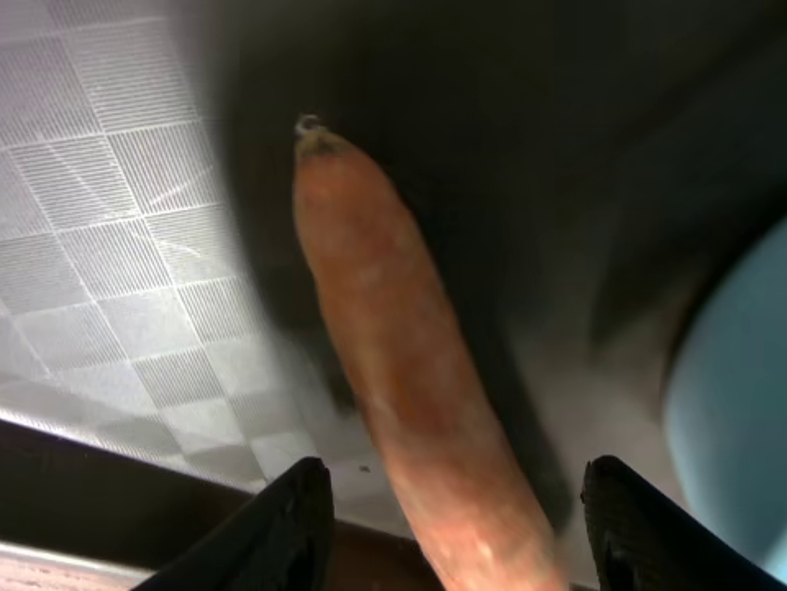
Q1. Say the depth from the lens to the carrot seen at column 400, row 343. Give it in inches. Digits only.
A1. 3.2

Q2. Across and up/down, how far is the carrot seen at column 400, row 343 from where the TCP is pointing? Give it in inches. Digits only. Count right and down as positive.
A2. (-0.3, -1.2)

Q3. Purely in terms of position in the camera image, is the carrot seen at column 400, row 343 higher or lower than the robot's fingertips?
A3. higher

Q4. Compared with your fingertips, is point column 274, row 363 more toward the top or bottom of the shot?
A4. top

